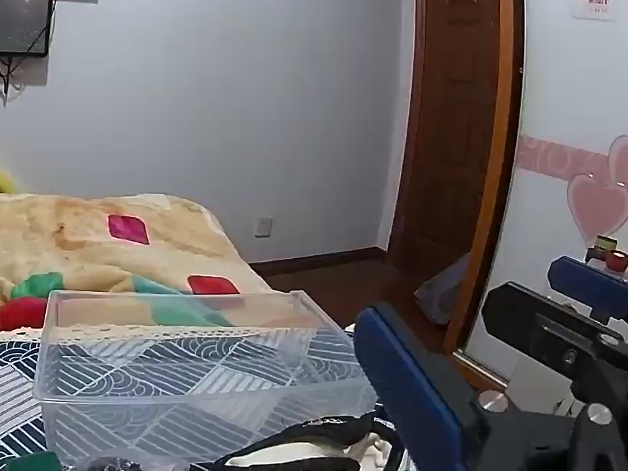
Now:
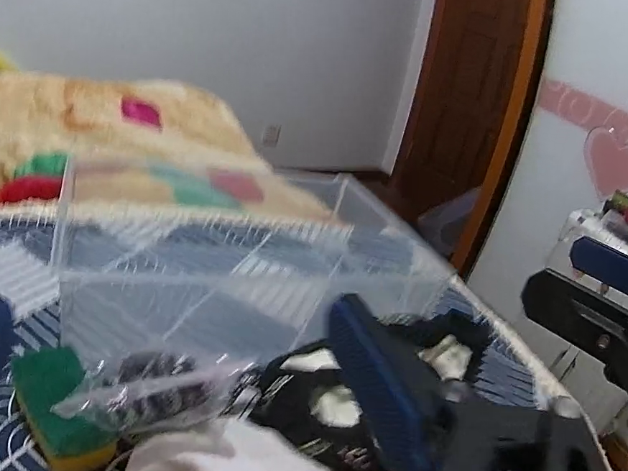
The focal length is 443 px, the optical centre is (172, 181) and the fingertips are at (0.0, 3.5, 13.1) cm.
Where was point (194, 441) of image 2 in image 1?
out of view
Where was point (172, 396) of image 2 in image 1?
out of view
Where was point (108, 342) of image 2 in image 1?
[87, 448]
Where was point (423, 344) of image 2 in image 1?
[347, 441]
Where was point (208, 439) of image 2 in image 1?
out of view
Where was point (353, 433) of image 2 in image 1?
out of view
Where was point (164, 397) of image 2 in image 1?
out of view
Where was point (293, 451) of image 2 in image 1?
out of view
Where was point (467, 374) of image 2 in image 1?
[388, 464]
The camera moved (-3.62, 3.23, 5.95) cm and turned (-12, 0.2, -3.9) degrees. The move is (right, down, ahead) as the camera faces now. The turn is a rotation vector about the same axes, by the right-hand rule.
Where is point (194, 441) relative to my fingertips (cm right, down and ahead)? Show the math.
Match in image 1: out of view, so can't triangulate
Depth ≈ 16.5 cm
Right of the camera ≈ 0.9 cm
Down from the camera ≈ 11.1 cm
From the fingertips = (right, down, depth) - fingertips = (0.9, 11.1, 16.5) - (0.0, 3.5, 13.1) = (0.9, 7.6, 3.4) cm
Between the fingers? no
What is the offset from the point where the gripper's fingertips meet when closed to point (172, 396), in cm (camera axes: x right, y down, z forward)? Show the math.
Match in image 1: out of view, so can't triangulate
Depth ≈ 15.8 cm
Right of the camera ≈ 0.0 cm
Down from the camera ≈ 8.4 cm
From the fingertips = (right, down, depth) - fingertips = (0.0, 8.4, 15.8) - (0.0, 3.5, 13.1) = (0.0, 4.9, 2.7) cm
Between the fingers? no
